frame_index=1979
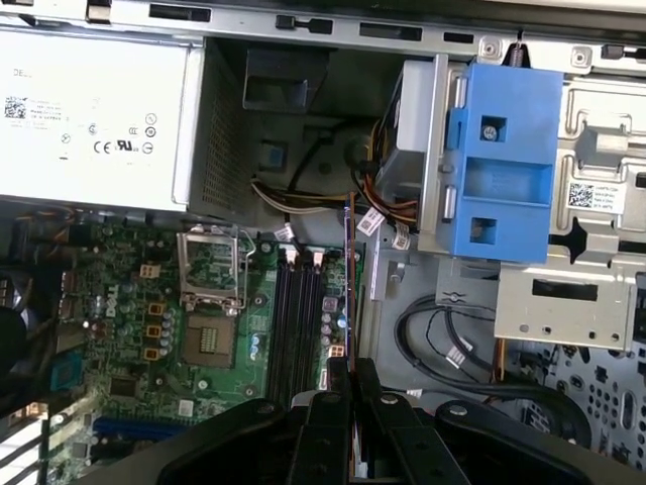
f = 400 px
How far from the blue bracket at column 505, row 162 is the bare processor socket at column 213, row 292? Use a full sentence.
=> A straight line from the bare processor socket at column 213, row 292 to the blue bracket at column 505, row 162 would be 23.5 centimetres long.
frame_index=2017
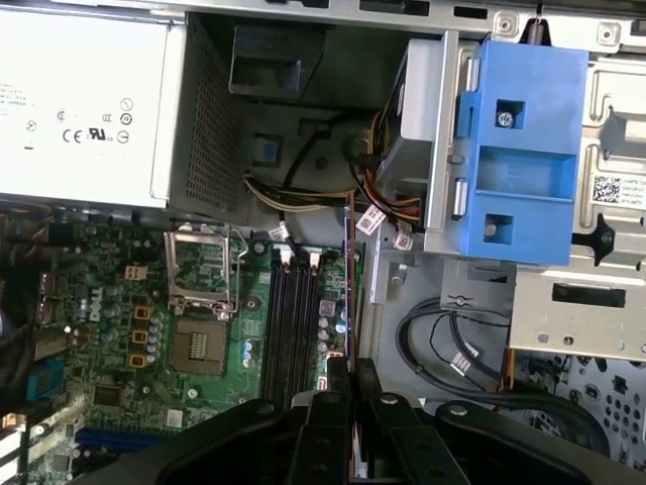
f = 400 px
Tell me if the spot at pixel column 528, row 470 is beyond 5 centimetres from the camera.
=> Yes
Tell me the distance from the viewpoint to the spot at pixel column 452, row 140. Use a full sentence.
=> The spot at pixel column 452, row 140 is at a depth of 15.9 centimetres.
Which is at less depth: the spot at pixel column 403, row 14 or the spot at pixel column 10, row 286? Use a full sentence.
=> Between the spot at pixel column 403, row 14 and the spot at pixel column 10, row 286, the lens is nearest to the spot at pixel column 403, row 14.
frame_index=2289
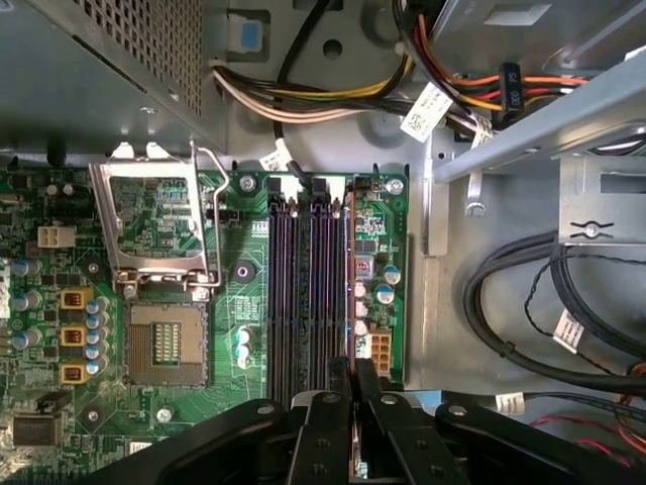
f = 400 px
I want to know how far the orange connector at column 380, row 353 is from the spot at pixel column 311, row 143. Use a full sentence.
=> From the orange connector at column 380, row 353 to the spot at pixel column 311, row 143 it is 10.9 centimetres.
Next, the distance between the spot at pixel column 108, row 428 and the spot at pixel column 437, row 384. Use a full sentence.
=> The distance of the spot at pixel column 108, row 428 from the spot at pixel column 437, row 384 is about 17.3 centimetres.
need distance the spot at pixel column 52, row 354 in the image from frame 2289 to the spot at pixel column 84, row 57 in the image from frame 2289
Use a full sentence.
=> Measured point to point, the spot at pixel column 52, row 354 in the image from frame 2289 and the spot at pixel column 84, row 57 in the image from frame 2289 are 16.8 centimetres apart.
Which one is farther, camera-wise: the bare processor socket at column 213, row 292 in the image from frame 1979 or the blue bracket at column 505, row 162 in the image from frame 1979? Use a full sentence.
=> Of the two, the bare processor socket at column 213, row 292 in the image from frame 1979 and the blue bracket at column 505, row 162 in the image from frame 1979, the farther is the bare processor socket.
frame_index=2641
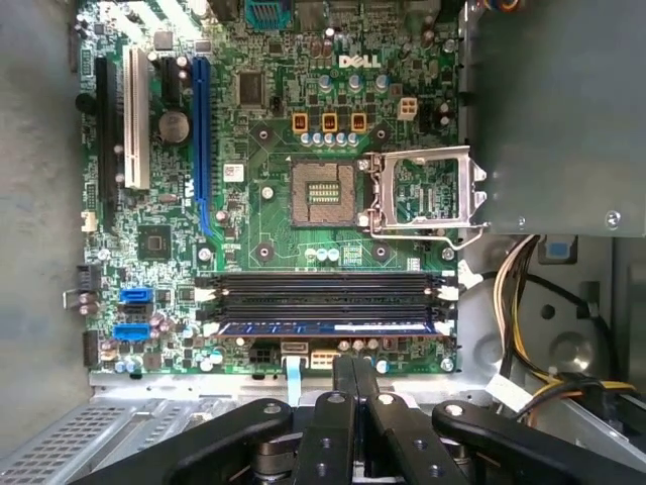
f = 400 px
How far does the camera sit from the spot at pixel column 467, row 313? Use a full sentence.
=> The photo places the spot at pixel column 467, row 313 at a depth of 26.8 centimetres.
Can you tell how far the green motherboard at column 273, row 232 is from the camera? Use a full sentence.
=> The photo places the green motherboard at column 273, row 232 at a depth of 25.9 centimetres.
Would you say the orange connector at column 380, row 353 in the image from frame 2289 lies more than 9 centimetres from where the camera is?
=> Yes
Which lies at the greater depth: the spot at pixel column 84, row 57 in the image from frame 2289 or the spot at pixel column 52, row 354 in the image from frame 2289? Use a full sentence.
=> Of the two, the spot at pixel column 84, row 57 in the image from frame 2289 and the spot at pixel column 52, row 354 in the image from frame 2289, the farther is the spot at pixel column 52, row 354 in the image from frame 2289.
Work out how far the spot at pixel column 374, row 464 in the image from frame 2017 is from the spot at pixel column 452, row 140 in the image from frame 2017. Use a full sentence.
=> Measured in 3D, the distance from the spot at pixel column 374, row 464 in the image from frame 2017 to the spot at pixel column 452, row 140 in the image from frame 2017 is 11.9 centimetres.
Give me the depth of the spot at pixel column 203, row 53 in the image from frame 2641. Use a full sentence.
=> The spot at pixel column 203, row 53 in the image from frame 2641 lies at roughly 25.5 centimetres from the camera.
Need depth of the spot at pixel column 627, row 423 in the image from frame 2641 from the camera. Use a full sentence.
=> The camera sees the spot at pixel column 627, row 423 in the image from frame 2641 at a depth of 19.6 centimetres.
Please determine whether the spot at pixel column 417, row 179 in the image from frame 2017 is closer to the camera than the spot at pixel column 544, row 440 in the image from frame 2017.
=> No
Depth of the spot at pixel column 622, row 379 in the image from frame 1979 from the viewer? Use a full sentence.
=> The spot at pixel column 622, row 379 in the image from frame 1979 appears at a camera distance of 22.9 centimetres.
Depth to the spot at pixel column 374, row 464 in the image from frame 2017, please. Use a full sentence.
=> The spot at pixel column 374, row 464 in the image from frame 2017 is at a depth of 10.7 centimetres.
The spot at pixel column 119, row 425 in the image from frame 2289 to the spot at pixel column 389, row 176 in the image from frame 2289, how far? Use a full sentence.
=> The direct distance between the spot at pixel column 119, row 425 in the image from frame 2289 and the spot at pixel column 389, row 176 in the image from frame 2289 works out to 18.5 centimetres.
